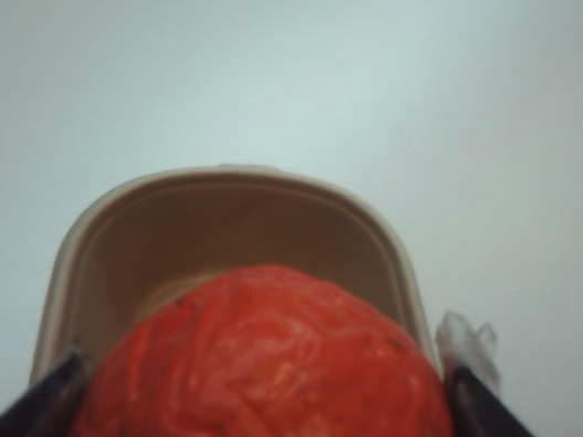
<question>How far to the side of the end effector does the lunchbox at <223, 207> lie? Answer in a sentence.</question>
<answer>I need to move sideways to line up with the lunchbox at <223, 207>, and the move is 2.3 cm to the left.</answer>
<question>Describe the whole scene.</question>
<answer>A rounded, wrinkled red object fills the bottom of the view, close to the camera, with dark gripper parts at either side of it. Behind it is a tan or beige container with rounded corners on a plain, pale surface. A small translucent, whitish bit shows to the right of the container, and the picture is rather blurry.</answer>
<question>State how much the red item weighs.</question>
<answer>Can't tell from the photo.</answer>
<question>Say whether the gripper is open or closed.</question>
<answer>Open, around the red object.</answer>
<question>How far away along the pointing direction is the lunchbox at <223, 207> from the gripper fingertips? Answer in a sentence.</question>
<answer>The forward offset of the lunchbox at <223, 207> from the gripper's fingertips along the gripper's axis is 9.1 cm.</answer>
